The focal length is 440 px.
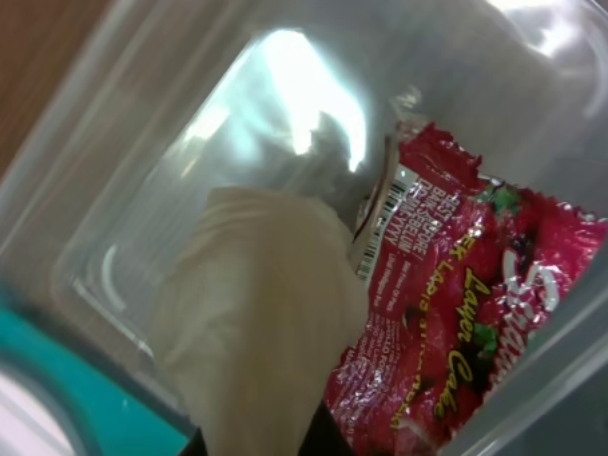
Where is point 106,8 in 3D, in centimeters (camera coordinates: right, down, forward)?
(-10.6, -11.8, 22.2)

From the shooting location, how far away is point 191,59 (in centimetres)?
22.3

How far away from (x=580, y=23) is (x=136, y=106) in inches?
8.77

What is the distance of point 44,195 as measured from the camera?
24.5 centimetres

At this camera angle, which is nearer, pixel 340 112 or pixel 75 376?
pixel 340 112

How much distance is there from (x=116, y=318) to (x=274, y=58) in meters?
0.175

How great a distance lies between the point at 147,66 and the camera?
0.743 feet

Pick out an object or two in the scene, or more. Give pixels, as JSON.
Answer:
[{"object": "crumpled white napkin", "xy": [259, 308]}, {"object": "red-and-white snack wrapper", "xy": [452, 308]}]

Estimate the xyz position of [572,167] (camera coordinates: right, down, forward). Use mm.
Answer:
(131, -30, 223)

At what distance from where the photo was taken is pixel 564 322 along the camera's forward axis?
0.791 ft

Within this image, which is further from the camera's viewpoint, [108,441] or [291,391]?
[108,441]

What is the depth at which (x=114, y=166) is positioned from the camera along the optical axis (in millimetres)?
237

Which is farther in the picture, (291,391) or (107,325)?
(107,325)

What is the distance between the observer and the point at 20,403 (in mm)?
265

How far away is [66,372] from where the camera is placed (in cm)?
26.6

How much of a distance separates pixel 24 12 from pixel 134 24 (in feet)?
0.213

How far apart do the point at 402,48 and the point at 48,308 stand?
25.1cm

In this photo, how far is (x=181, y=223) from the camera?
0.240 meters
